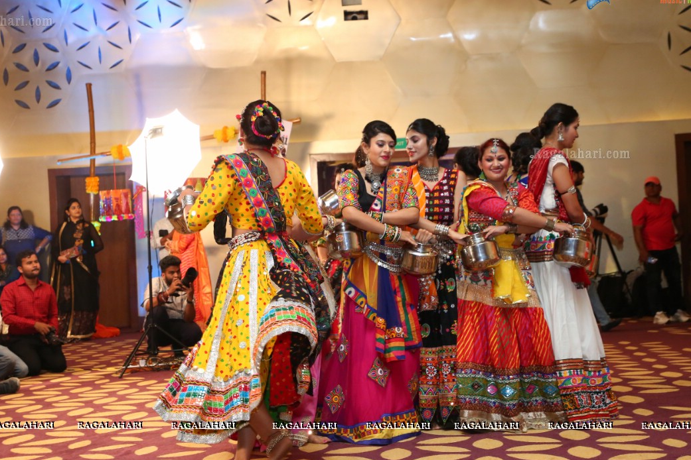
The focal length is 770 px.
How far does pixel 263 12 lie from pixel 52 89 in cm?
276

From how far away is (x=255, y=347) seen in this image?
112 inches

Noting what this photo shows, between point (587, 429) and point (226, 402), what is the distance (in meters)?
1.73

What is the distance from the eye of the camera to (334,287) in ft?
13.5

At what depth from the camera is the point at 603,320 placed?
7.38 metres

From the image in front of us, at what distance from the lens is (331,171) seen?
30.3 ft

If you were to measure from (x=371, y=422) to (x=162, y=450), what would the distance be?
960 mm

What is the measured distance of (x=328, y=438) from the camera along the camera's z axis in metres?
3.62

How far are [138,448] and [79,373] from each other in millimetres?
2819

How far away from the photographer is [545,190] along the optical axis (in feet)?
12.8

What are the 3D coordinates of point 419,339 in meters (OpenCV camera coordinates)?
(0.36, 0.53, 3.71)

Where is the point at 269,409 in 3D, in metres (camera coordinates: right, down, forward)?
(-0.31, 0.74, 3.16)

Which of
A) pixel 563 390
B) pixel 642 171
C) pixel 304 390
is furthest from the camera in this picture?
pixel 642 171

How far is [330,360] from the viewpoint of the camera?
3755 mm

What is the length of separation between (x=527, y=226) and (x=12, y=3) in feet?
26.0

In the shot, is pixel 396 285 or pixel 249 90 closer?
pixel 396 285

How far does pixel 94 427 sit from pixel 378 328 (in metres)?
1.63

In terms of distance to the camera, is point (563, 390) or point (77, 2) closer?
point (563, 390)

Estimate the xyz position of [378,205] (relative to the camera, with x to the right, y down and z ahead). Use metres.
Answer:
(0.16, -0.12, 3.78)

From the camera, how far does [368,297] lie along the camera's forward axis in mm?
3688

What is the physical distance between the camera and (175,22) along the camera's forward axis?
918 centimetres

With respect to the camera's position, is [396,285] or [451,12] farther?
[451,12]

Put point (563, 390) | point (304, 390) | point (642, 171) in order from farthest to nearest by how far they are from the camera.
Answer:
1. point (642, 171)
2. point (563, 390)
3. point (304, 390)
